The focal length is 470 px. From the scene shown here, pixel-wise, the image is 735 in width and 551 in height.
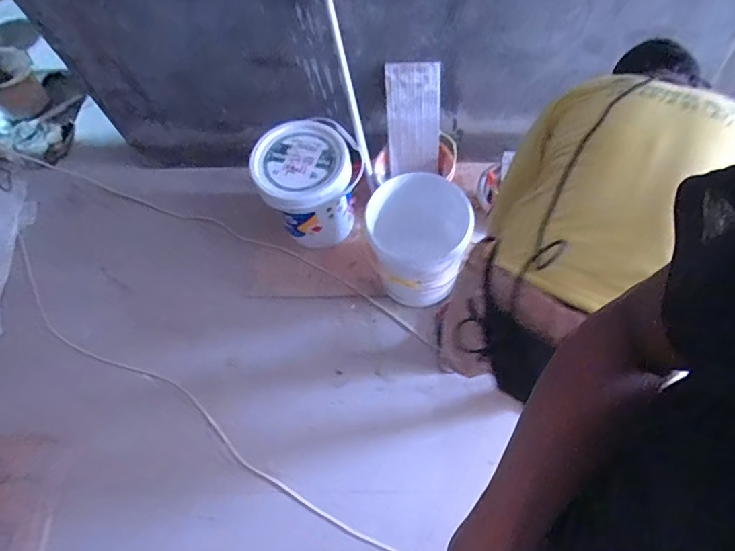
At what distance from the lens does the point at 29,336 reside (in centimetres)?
171.0

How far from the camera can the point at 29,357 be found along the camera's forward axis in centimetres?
166.8

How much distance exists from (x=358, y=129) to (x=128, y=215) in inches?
39.20

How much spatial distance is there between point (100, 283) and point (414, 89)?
131.0cm

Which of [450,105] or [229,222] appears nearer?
[450,105]

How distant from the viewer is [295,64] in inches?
58.56

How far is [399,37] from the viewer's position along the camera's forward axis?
1391mm

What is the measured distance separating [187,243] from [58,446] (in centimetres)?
74.7

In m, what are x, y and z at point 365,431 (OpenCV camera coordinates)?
(-0.001, 0.472, 1.418)

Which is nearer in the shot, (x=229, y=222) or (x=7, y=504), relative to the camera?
(x=7, y=504)

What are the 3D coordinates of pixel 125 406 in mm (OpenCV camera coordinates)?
(-764, 417, 1564)

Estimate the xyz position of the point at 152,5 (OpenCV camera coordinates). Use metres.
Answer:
(-0.645, -0.822, 1.486)

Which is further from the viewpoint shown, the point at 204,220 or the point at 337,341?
the point at 204,220

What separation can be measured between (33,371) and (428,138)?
152.4cm

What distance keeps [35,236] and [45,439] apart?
0.81m

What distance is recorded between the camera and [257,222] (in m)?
1.78

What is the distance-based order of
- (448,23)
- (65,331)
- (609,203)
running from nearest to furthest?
(609,203), (448,23), (65,331)

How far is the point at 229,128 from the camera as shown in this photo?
5.824 feet

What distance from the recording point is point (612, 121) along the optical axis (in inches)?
24.75

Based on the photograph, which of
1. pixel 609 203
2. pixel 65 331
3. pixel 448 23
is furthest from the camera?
pixel 65 331

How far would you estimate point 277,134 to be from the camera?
4.985 ft

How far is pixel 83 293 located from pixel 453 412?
137.5 centimetres

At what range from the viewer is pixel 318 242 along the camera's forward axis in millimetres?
1666
